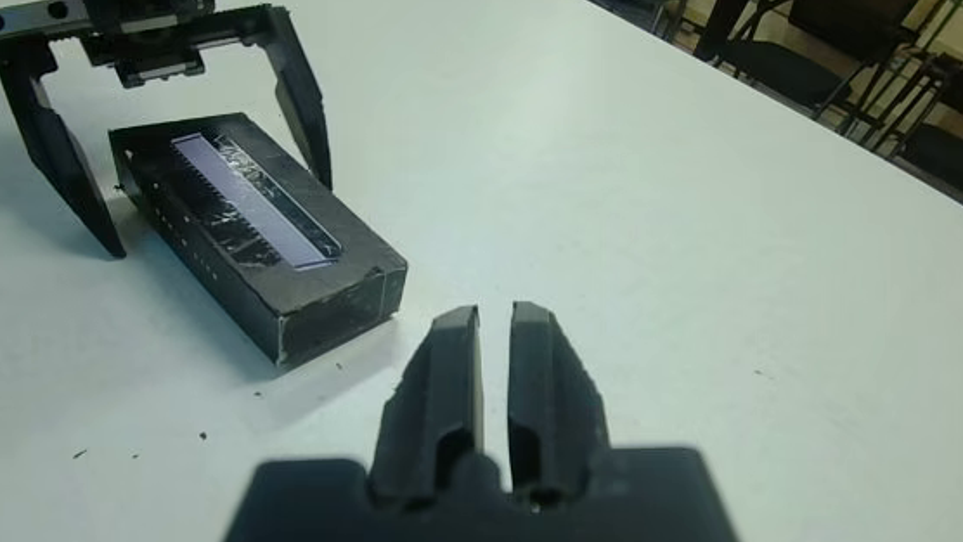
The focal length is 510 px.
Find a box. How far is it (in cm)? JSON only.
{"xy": [291, 264], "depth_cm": 17.9}
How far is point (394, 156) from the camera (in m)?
0.28
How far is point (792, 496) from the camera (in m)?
0.19
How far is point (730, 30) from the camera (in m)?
2.08
